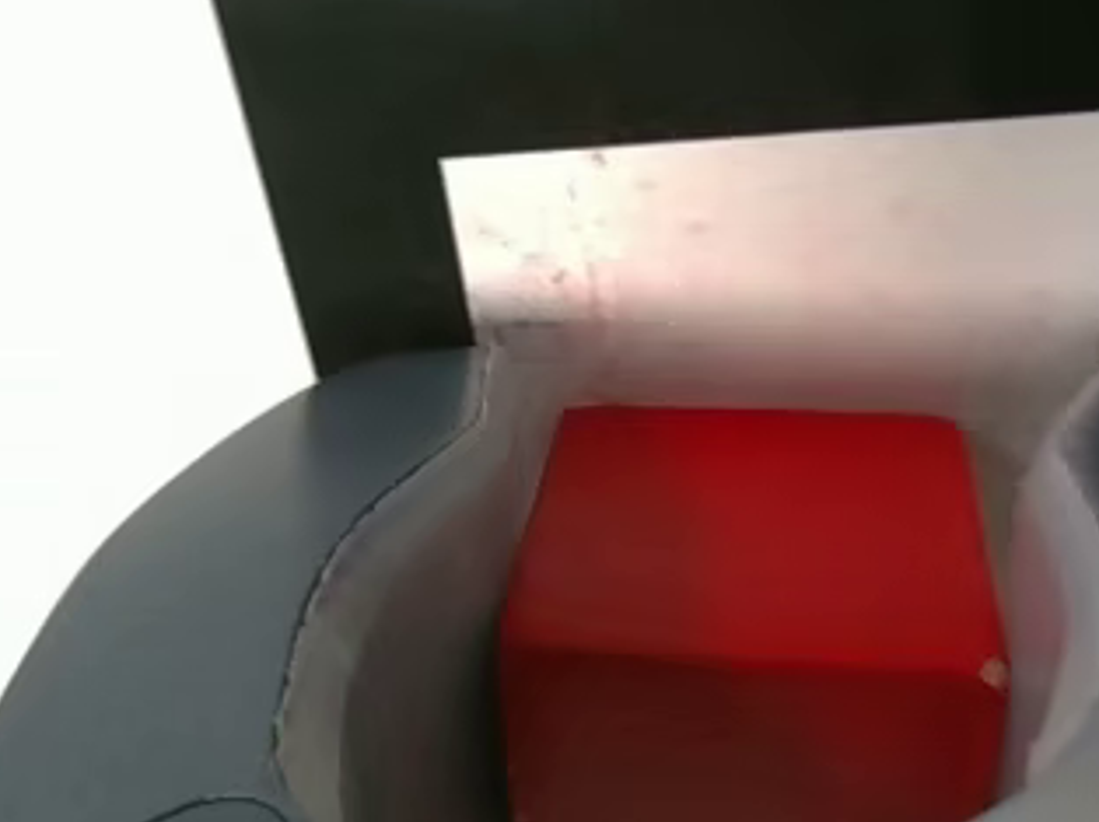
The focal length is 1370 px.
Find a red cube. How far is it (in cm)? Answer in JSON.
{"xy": [754, 645], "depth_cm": 10.9}
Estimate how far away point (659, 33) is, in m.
0.12
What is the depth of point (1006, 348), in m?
0.13
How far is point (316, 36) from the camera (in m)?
0.12
